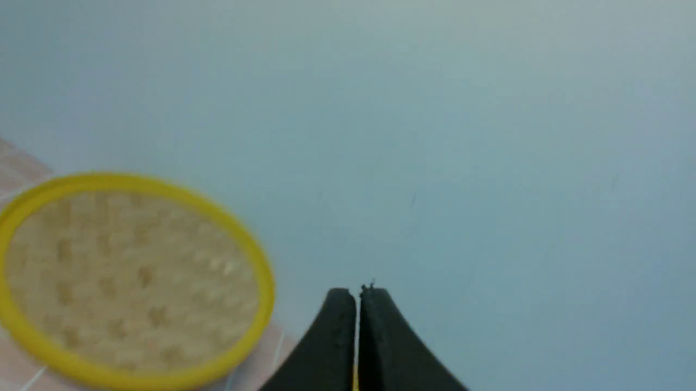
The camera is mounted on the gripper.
Would the point at <186, 234> be farther from the viewpoint than the lid at <128, 279>?
yes
i need the depth for the point at <635, 287>
I need it in centimetres. Roughly is fine. Number only.
67
Could you estimate how far the point at <421, 240> is from the camera? I need it in centimetres. Roughly is fine. Number only.
64
Judging by depth only, is the point at <70, 238> nearer to the viewer than the point at <457, 221>?
yes
